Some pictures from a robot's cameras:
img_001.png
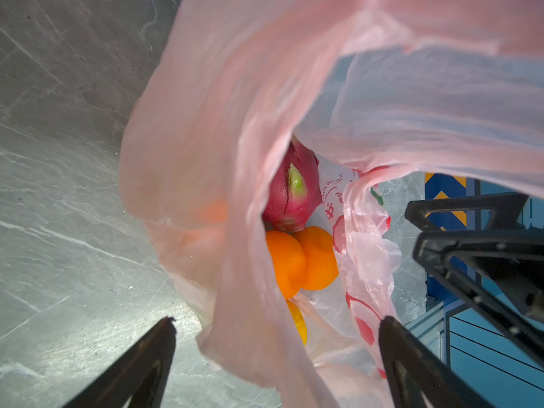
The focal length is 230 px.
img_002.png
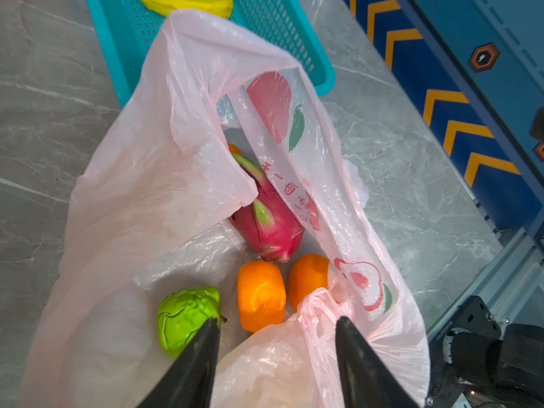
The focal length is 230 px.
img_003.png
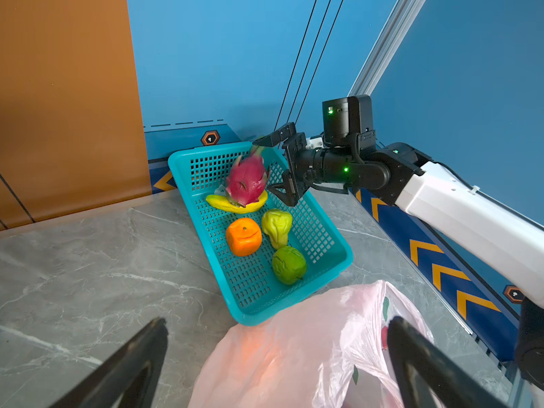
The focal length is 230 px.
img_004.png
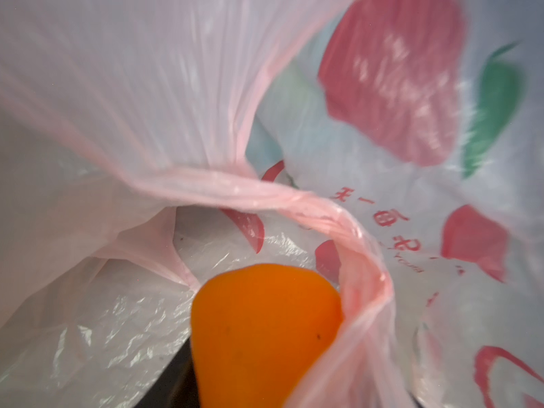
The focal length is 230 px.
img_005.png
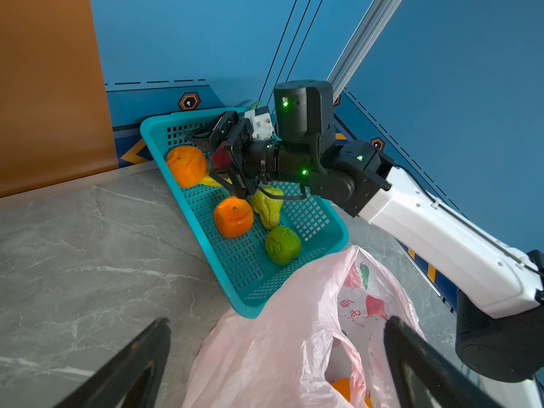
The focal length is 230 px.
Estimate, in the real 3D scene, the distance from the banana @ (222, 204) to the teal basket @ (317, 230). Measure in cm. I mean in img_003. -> 22.4 cm
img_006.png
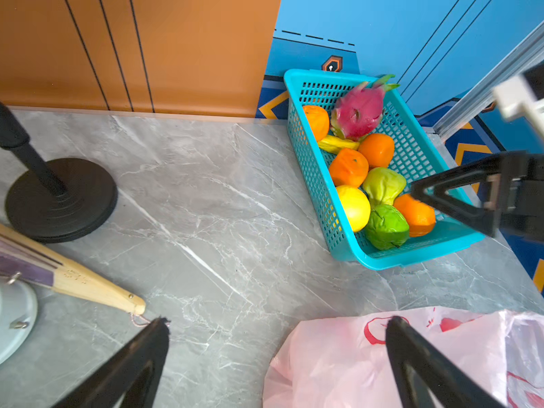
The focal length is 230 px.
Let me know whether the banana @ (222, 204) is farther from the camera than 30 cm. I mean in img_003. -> Yes
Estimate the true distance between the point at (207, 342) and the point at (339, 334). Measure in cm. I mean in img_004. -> 3.8 cm
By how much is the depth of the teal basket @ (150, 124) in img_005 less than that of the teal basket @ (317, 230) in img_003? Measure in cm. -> 11.8 cm
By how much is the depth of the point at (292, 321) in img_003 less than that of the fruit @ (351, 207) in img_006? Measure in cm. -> 10.5 cm
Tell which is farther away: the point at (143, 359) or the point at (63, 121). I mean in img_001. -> The point at (63, 121)
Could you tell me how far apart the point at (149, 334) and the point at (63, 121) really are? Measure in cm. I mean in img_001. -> 21.4 cm
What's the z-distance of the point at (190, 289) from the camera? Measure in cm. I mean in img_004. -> 21.8 cm
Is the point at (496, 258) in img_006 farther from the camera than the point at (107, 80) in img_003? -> Yes
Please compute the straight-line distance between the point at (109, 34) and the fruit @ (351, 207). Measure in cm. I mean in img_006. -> 42.7 cm
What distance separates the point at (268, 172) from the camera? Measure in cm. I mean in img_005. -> 32.4 cm
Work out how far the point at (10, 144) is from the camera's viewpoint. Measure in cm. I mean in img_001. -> 18.8 cm
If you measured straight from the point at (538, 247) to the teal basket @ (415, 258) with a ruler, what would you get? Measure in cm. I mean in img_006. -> 49.6 cm
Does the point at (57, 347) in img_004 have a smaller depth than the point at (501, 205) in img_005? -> Yes
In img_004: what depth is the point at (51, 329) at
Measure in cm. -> 19.0 cm
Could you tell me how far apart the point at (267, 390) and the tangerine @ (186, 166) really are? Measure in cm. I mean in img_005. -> 34.4 cm
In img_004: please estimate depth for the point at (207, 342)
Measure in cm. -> 6.2 cm
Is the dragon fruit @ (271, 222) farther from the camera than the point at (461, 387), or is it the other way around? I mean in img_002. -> The point at (461, 387)
